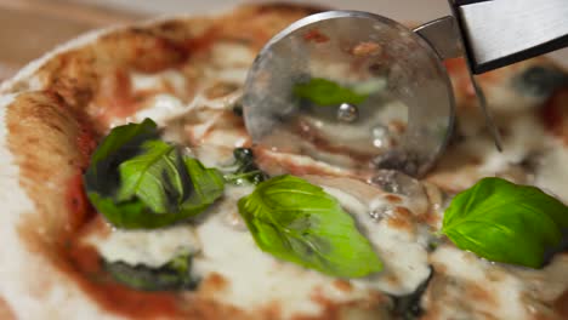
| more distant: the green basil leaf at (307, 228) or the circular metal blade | The circular metal blade |
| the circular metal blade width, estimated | 68 mm |
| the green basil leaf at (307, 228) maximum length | 44 mm |
